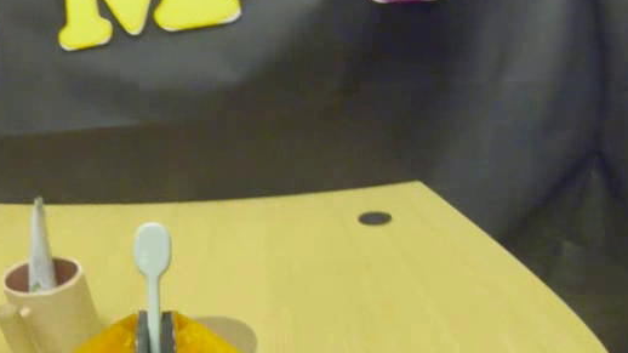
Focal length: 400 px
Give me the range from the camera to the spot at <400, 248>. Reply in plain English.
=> From the lens, the spot at <400, 248> is about 50.8 centimeters away.
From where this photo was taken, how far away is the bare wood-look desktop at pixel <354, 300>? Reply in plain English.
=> The camera sees the bare wood-look desktop at pixel <354, 300> at a depth of 40.0 centimeters.
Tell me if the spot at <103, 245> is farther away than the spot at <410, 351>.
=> Yes.
